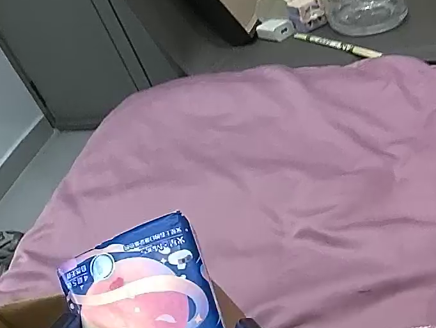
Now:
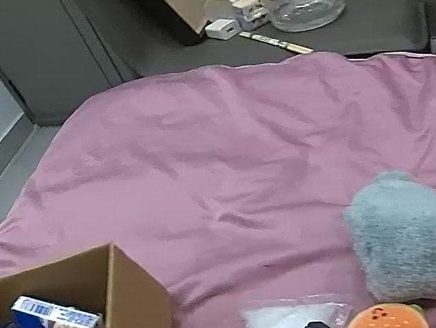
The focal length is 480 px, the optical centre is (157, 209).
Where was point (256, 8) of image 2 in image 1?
[312, 9]
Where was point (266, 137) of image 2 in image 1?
[344, 144]
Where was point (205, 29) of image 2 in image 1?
[256, 29]
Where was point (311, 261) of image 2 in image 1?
[410, 287]
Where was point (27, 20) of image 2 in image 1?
[53, 18]
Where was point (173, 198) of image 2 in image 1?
[239, 209]
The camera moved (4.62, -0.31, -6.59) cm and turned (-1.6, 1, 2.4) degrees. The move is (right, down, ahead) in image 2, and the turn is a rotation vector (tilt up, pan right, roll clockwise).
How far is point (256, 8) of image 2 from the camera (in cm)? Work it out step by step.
Match in image 1: (312, 9)
Lens distortion: too large to triangulate
Estimated depth ≈ 67.0 cm
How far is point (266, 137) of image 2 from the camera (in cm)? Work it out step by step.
Match in image 1: (344, 144)
Lens distortion: too large to triangulate
Estimated depth ≈ 46.0 cm
